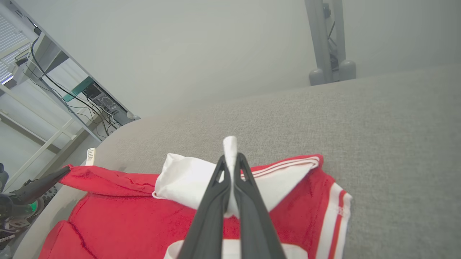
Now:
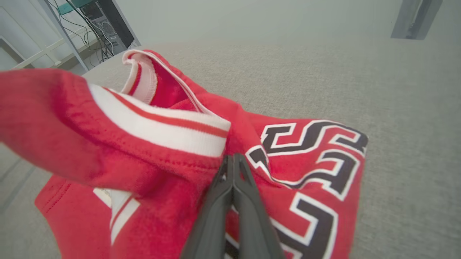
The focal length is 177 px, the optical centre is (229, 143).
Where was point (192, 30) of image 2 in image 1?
[168, 95]
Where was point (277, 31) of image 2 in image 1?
[229, 84]
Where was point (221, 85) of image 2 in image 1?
[161, 164]
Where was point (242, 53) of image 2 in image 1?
[179, 131]
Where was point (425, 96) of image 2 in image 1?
[258, 161]
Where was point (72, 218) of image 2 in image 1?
out of view
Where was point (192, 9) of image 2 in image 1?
[163, 81]
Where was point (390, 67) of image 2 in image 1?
[252, 137]
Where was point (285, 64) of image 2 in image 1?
[200, 139]
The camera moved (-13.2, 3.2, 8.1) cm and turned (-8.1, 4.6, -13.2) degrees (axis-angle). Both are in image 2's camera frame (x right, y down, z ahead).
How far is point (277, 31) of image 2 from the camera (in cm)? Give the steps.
In image 1: (229, 84)
Lens distortion: small
Without the rotation = (229, 84) rotated by (8.1, -4.6, 13.2) degrees = (232, 55)
Shift in x = 232 - 277 = -45 px
Pixels from centre = 232 - 229 = 3 px
Depth = (focal length * move right - pixels from centre * move ahead) / shift = (177 * (-13.2) - 3 * 8.1) / (-45) = (-2336.4 - 24.3) / (-45) = -2360.7 / (-45) = 52.5 cm
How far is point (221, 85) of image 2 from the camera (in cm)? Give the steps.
In image 1: (161, 164)
Lens distortion: small
Without the rotation = (161, 164) rotated by (8.1, -4.6, 13.2) degrees = (144, 121)
Shift in x = 144 - 221 = -77 px
Pixels from centre = 144 - 229 = -85 px
Depth = (focal length * move right - pixels from centre * move ahead) / shift = (177 * (-13.2) - (-85) * 8.1) / (-77) = (-2336.4 - (-688.5)) / (-77) = -1647.9 / (-77) = 21.4 cm
